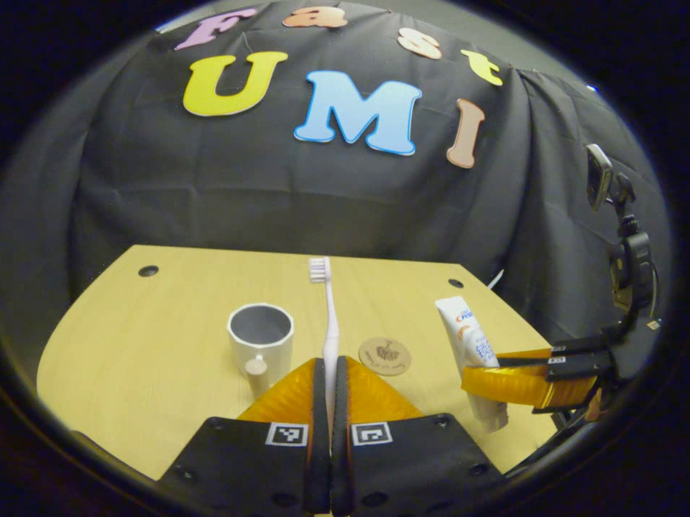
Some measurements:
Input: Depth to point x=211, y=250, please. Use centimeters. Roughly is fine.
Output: 60
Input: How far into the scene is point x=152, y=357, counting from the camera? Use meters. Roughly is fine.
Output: 0.23
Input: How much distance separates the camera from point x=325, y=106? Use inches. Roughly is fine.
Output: 21
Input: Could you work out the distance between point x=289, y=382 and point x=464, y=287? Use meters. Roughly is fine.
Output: 0.70
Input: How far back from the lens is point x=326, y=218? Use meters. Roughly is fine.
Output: 0.71
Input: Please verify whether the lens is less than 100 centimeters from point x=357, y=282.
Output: yes
